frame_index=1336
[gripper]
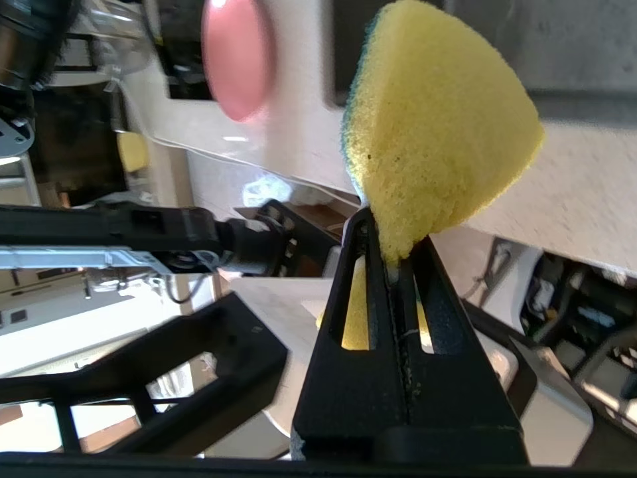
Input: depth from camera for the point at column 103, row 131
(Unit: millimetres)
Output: 1337
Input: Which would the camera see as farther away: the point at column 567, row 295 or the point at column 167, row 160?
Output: point at column 167, row 160
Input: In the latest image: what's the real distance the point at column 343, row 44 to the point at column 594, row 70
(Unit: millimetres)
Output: 292
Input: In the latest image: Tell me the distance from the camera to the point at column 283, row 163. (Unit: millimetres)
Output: 658
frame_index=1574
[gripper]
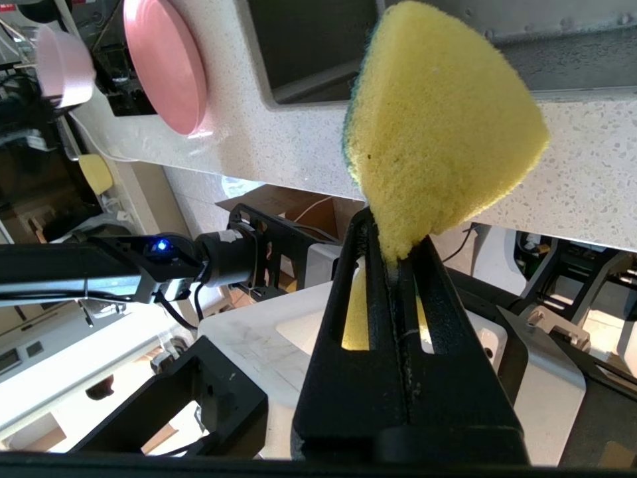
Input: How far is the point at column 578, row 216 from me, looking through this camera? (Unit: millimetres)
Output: 284
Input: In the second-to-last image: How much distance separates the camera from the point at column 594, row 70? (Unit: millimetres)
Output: 448
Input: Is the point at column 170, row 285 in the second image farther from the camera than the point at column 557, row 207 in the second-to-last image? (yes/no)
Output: Yes
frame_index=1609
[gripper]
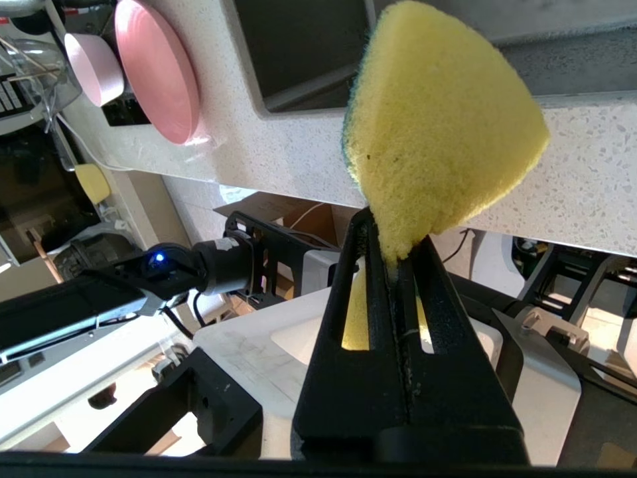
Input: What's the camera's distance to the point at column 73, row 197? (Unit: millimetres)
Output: 1352
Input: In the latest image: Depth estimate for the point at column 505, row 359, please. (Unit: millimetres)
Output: 409
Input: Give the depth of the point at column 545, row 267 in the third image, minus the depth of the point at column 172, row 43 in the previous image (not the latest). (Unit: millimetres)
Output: 338
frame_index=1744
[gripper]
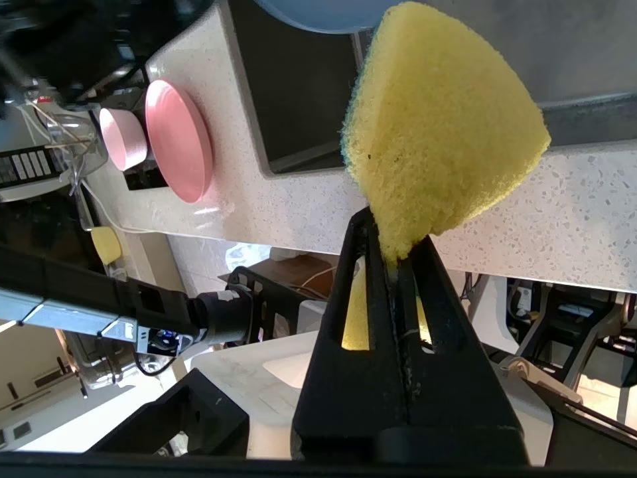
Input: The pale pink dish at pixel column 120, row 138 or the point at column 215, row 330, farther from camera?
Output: pale pink dish at pixel column 120, row 138
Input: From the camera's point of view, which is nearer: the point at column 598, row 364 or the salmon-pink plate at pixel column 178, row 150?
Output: salmon-pink plate at pixel column 178, row 150
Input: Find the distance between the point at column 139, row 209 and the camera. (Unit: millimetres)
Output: 1078
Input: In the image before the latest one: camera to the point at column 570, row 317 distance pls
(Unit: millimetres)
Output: 820
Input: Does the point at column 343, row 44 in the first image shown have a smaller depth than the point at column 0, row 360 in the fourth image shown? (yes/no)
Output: Yes
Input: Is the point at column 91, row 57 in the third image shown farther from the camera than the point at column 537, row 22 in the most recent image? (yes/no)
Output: Yes
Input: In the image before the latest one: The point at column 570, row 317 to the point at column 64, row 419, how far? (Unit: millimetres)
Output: 3657
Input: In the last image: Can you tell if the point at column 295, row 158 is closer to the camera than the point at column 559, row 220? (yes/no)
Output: No
